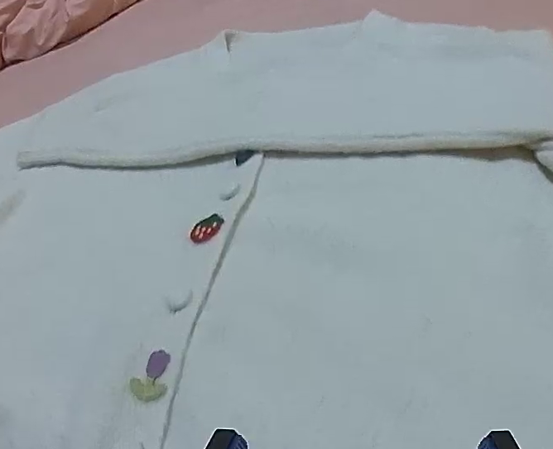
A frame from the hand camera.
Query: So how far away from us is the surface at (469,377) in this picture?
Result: 7.7 in.
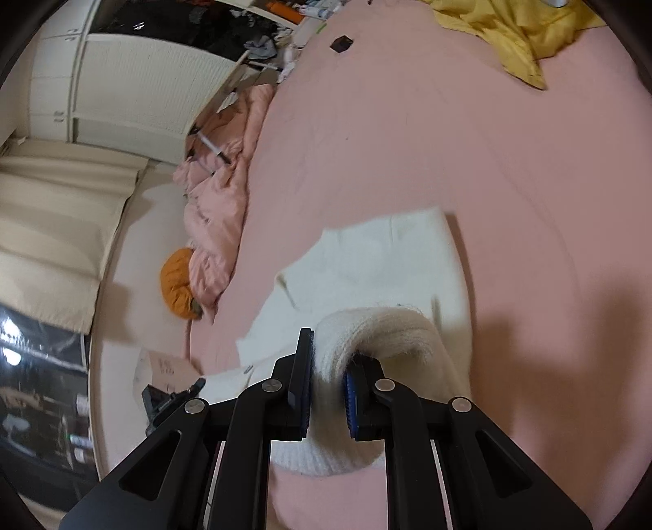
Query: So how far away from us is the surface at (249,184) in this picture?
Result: 33.8 in.
